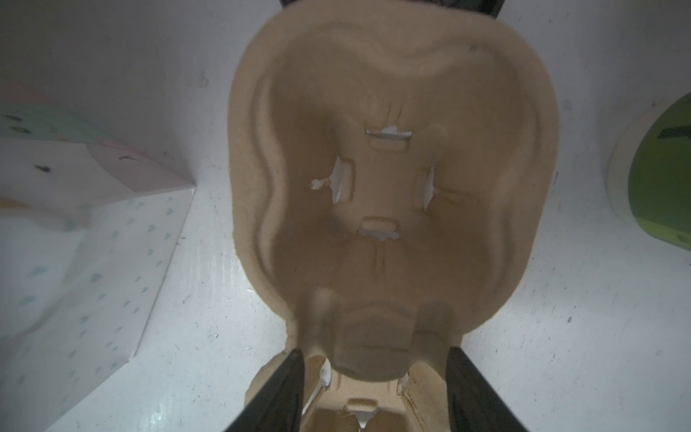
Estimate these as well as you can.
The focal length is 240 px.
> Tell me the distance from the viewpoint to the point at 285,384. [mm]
73 millimetres.
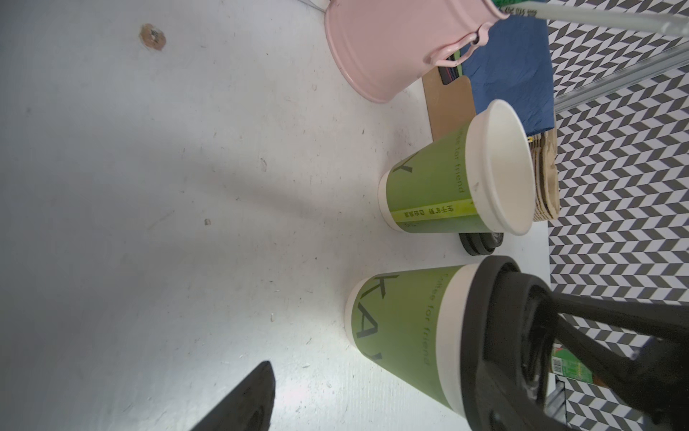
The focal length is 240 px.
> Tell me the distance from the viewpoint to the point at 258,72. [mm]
168 millimetres.
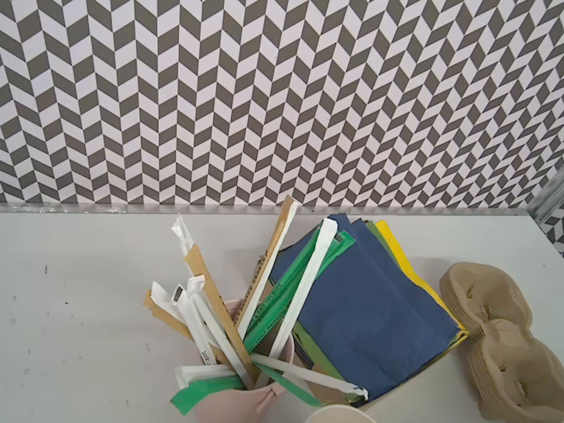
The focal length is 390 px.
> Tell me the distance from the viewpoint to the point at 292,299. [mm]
366 millimetres.
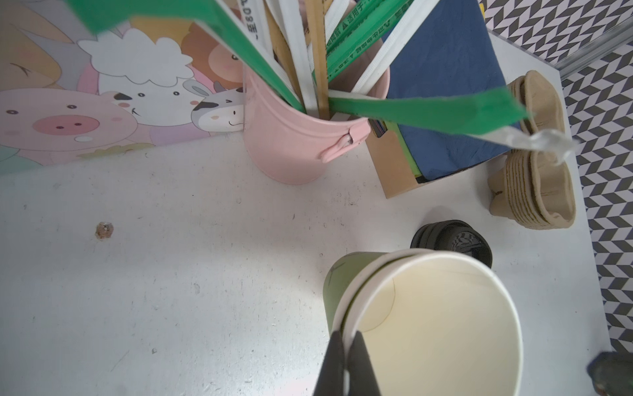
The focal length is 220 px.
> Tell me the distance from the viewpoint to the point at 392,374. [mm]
132 millimetres.
